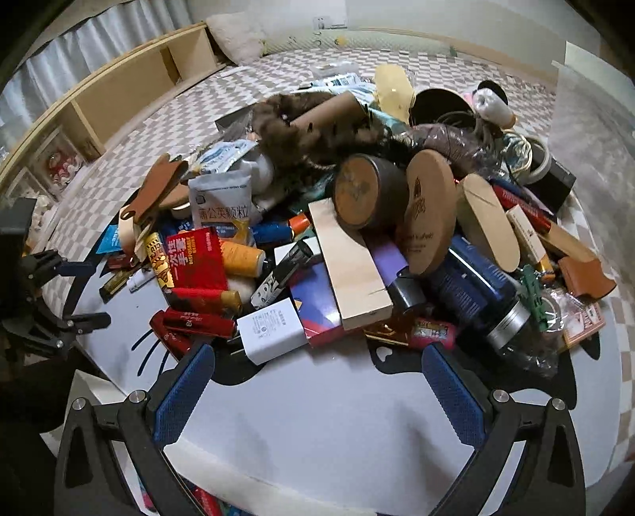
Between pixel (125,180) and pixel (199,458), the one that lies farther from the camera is pixel (125,180).
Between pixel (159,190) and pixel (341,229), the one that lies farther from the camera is pixel (159,190).
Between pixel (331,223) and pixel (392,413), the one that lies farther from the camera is pixel (331,223).
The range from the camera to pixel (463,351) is 16 cm.
